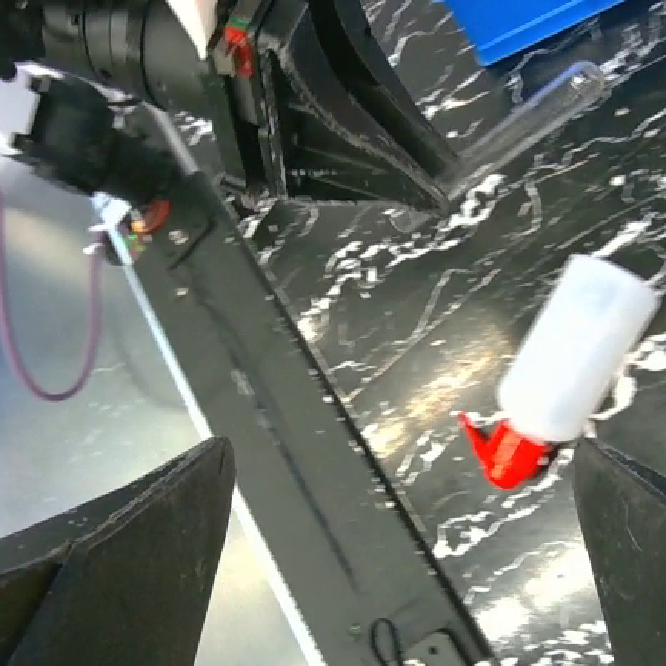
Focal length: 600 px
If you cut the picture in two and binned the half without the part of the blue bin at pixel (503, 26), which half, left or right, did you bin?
Left
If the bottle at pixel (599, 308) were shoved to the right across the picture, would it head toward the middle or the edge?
The edge
